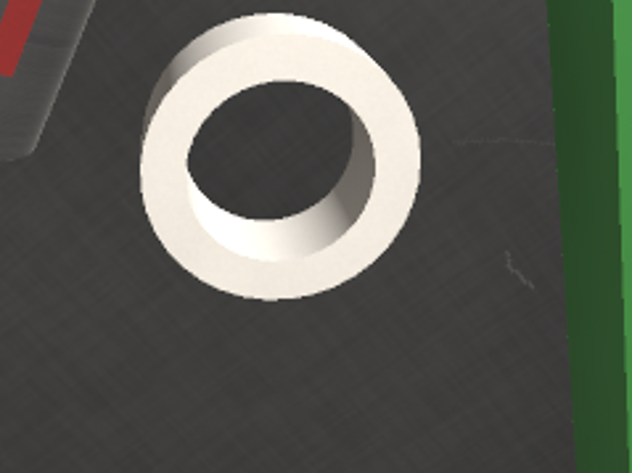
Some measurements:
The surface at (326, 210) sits 175 millimetres from the camera.
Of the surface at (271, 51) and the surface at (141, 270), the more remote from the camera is the surface at (141, 270).
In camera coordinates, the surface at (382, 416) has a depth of 202 millimetres.
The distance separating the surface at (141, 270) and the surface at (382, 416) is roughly 61 millimetres.
